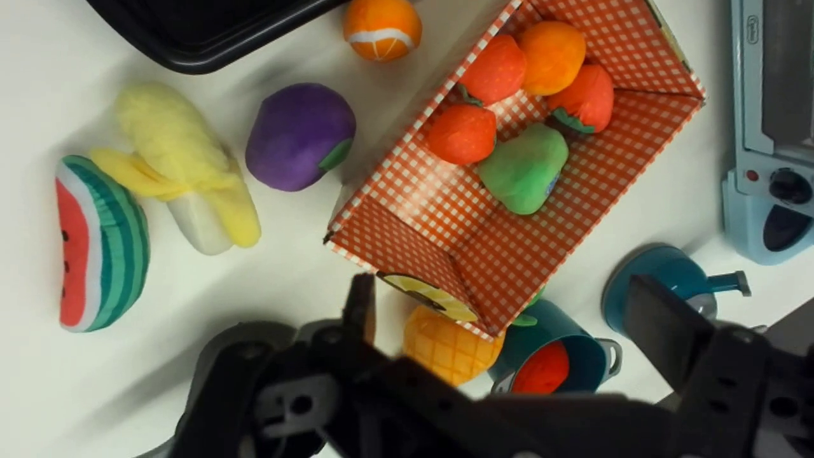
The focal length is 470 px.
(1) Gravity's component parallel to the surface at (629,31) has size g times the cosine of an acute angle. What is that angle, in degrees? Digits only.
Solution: 9
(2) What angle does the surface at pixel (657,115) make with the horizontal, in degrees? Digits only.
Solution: 77
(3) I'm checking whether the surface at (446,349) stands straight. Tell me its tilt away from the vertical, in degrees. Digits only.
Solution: 51
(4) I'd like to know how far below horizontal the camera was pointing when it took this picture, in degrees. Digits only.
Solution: 59
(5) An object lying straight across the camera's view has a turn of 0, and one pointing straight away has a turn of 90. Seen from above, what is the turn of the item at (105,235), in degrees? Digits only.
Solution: 77
